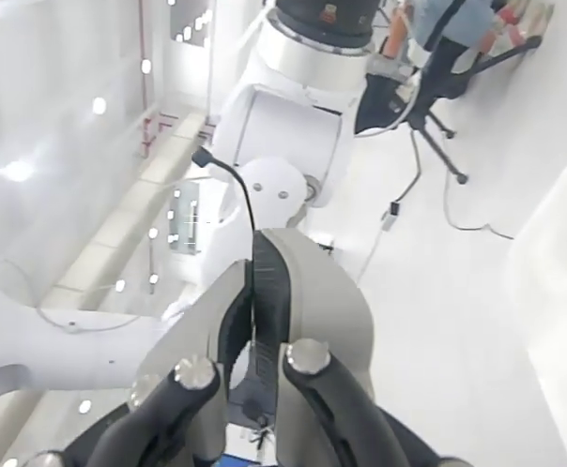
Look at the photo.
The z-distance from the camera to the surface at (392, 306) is 116.7 in.
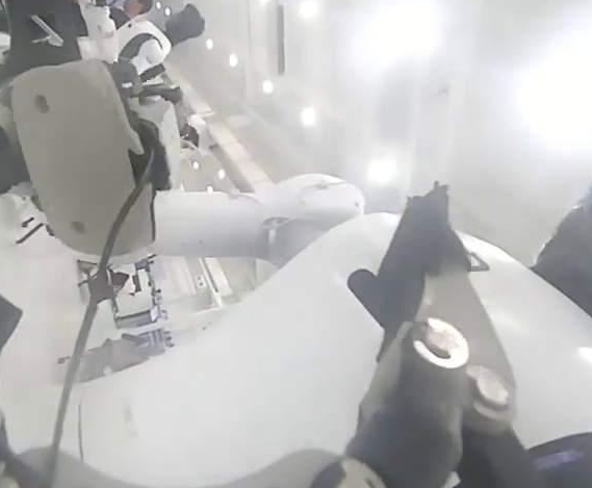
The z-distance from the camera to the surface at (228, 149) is 253.7 in.
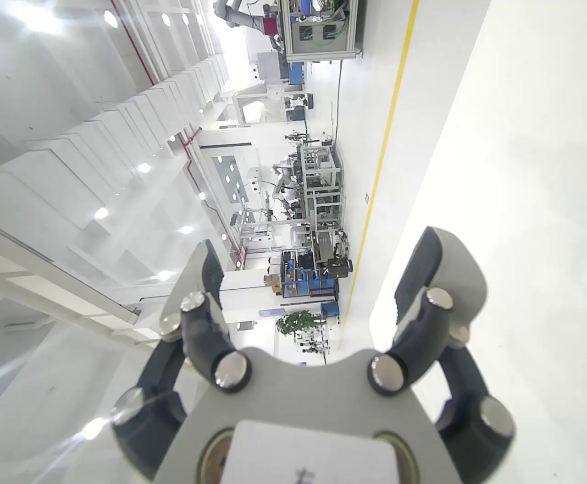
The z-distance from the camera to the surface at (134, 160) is 163.9 in.
